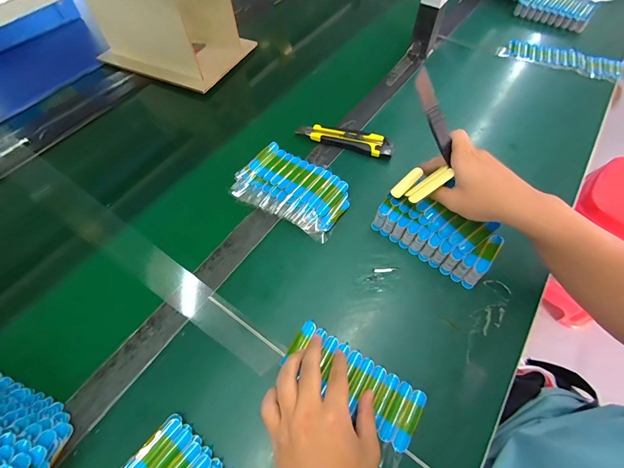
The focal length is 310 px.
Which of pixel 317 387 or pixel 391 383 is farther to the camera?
pixel 391 383

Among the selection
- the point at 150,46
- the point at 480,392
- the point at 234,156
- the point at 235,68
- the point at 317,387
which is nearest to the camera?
the point at 317,387

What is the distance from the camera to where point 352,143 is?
0.523 metres

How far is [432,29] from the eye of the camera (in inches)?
24.75

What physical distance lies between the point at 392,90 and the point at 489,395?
0.543m

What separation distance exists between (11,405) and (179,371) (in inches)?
6.39

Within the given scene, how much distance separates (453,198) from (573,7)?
78.0cm

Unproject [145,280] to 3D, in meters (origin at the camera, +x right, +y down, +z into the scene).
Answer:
(-0.177, 0.049, 0.328)

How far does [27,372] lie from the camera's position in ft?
2.785

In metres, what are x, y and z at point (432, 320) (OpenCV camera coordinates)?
(0.150, 0.107, 0.385)

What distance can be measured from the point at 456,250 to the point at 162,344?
15.06 inches

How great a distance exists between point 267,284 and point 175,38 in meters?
0.527

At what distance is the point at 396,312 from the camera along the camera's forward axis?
0.391m

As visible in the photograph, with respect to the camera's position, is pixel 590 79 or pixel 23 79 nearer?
pixel 590 79

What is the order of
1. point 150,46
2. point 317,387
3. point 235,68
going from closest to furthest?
point 317,387 < point 150,46 < point 235,68

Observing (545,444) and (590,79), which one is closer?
(545,444)

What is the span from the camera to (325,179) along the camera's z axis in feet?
1.480

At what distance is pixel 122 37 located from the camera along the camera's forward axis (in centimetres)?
63.8

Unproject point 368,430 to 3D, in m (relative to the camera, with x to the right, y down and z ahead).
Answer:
(0.054, 0.189, 0.297)

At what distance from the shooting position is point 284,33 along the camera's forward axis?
186.2 cm

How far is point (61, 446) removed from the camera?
0.306 m

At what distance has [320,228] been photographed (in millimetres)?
439

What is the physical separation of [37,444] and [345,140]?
529 millimetres
